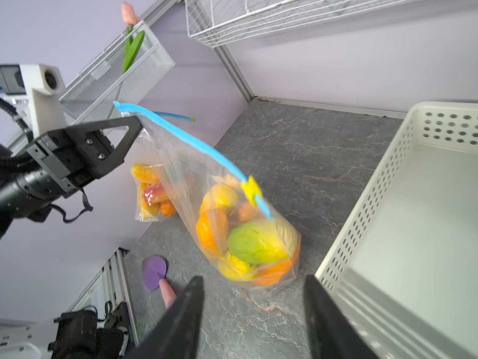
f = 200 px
The gripper is lined up with the blue zipper strip at (125, 107) once it moves 15.3 cm left and 4.7 cm up.
From the viewpoint of this photo, the blue zipper strip at (125, 107) is 24.2 cm away.
